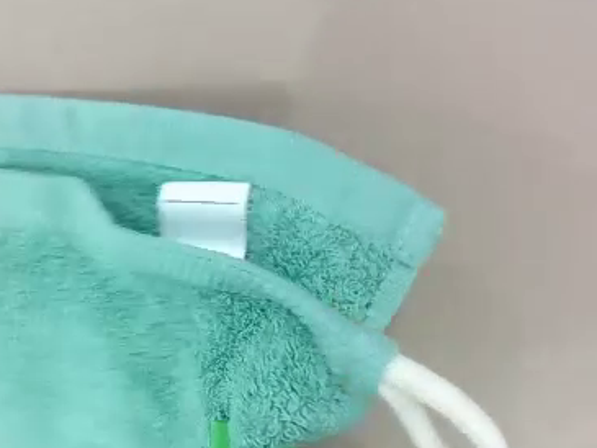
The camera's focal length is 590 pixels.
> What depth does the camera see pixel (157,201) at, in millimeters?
161
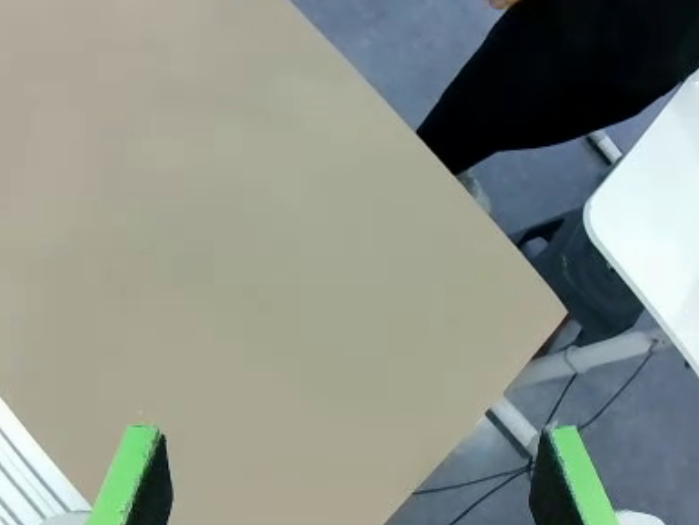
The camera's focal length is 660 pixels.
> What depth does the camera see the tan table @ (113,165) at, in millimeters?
723
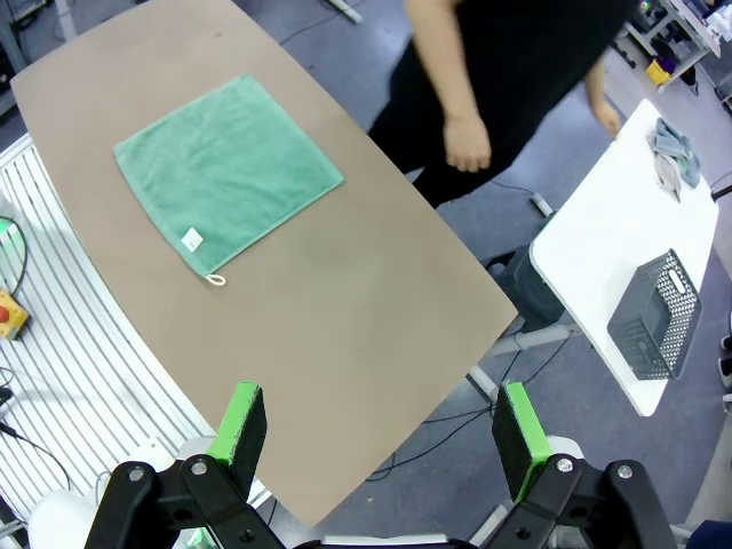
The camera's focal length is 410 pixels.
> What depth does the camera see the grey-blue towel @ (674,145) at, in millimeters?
1249
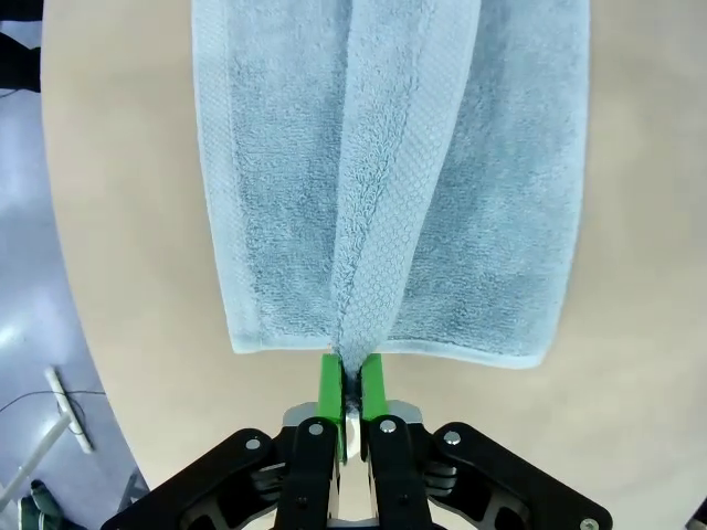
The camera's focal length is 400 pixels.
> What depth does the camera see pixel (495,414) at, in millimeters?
228
